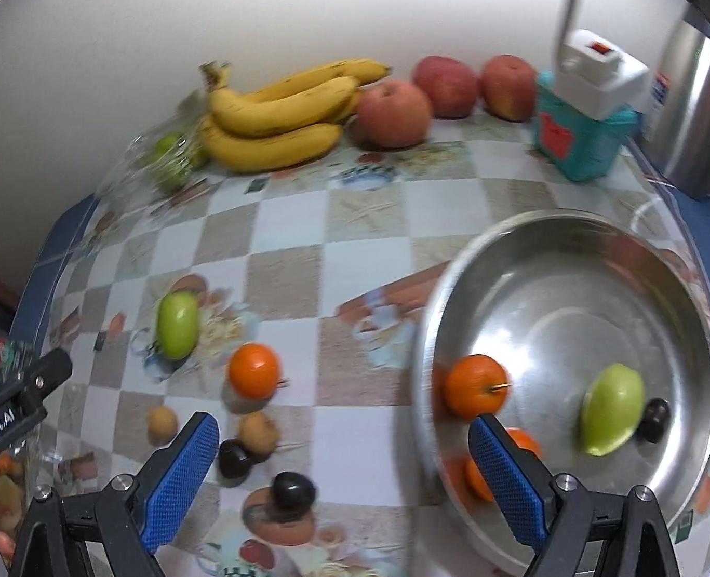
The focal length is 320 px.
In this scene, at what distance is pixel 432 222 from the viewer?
9.47 inches

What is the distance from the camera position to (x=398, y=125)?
26.2 cm

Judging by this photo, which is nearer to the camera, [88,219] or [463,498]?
[463,498]

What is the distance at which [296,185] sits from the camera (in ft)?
0.96

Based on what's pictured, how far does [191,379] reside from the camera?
0.22 metres

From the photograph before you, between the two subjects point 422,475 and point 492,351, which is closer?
point 422,475

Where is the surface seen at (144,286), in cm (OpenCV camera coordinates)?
(-22.1, -0.8, 28.3)

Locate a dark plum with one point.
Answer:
(657, 413)

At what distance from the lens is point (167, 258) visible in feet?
0.95

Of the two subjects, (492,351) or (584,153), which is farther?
(584,153)

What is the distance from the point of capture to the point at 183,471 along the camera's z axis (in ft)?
0.23

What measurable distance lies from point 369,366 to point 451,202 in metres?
0.15

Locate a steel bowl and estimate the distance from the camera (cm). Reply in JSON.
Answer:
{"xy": [572, 333], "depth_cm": 17.8}

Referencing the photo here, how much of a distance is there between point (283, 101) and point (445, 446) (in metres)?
0.32

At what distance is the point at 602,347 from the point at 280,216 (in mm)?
278

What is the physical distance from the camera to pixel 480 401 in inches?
5.83

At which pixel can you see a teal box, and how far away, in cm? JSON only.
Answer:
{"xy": [582, 136], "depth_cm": 19.5}

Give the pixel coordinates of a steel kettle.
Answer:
(696, 105)

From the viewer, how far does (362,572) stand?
0.13 m

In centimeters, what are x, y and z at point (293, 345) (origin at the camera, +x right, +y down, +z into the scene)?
(-4.3, 3.9, 21.6)

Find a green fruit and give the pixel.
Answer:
(611,409)

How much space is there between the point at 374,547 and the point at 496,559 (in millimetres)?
73
